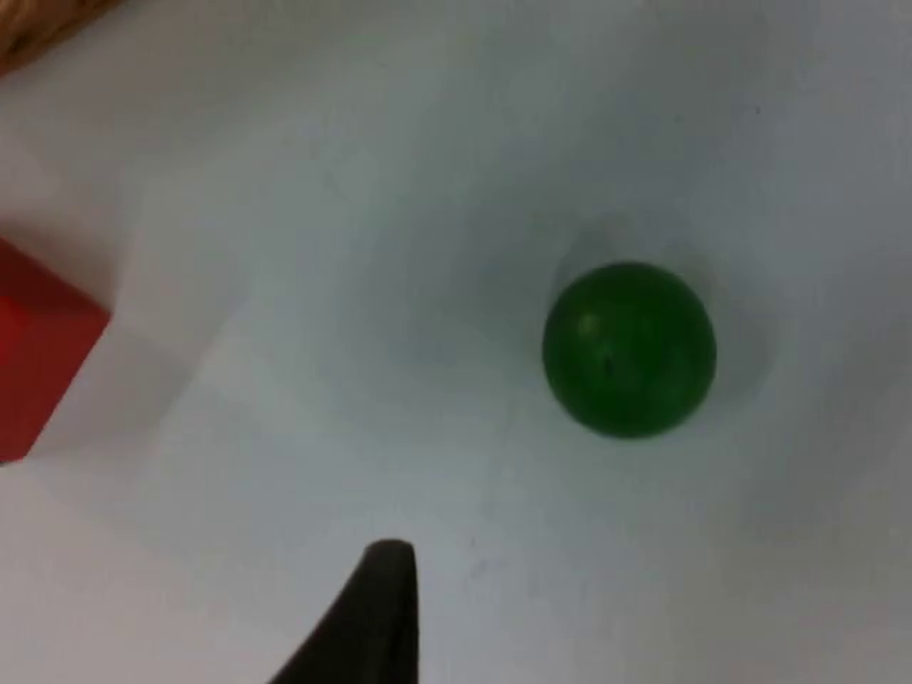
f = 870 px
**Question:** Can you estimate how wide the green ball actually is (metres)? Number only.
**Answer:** 0.043

